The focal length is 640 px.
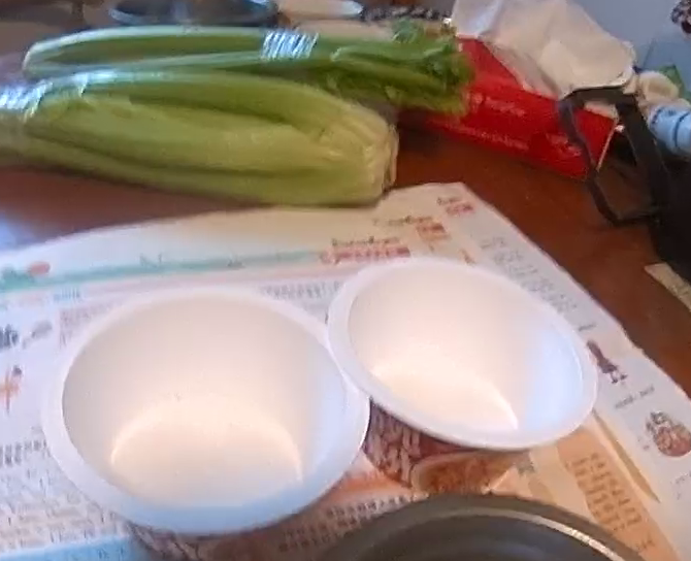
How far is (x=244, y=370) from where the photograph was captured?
250 millimetres

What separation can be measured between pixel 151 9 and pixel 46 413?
1.724 ft

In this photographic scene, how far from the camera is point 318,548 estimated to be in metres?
0.216

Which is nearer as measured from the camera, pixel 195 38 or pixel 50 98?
pixel 50 98

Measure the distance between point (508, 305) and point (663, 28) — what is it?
794 millimetres

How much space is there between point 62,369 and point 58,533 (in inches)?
2.45

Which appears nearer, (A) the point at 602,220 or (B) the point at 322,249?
(B) the point at 322,249

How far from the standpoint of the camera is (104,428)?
225 millimetres

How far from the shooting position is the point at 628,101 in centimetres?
49.2

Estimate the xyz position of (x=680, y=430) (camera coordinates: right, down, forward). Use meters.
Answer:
(0.180, 0.073, 0.300)

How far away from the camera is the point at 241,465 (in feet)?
0.782

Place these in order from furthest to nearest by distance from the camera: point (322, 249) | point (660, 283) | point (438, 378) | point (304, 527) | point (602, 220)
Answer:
point (602, 220) > point (660, 283) > point (322, 249) > point (438, 378) > point (304, 527)

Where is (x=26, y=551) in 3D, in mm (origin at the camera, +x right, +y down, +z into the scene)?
(-118, 92, 195)

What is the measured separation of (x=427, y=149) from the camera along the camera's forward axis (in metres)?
0.514

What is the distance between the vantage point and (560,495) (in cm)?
25.1

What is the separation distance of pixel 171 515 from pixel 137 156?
27.6 cm

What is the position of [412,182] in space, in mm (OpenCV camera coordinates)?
(47, -73, 460)

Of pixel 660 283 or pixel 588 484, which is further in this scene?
pixel 660 283

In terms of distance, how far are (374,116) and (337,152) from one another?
0.035 meters

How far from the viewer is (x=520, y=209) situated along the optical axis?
0.458 meters

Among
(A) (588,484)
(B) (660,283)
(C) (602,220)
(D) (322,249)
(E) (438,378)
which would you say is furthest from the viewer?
(C) (602,220)

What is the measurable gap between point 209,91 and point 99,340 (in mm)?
229

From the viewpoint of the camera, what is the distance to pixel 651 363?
341mm
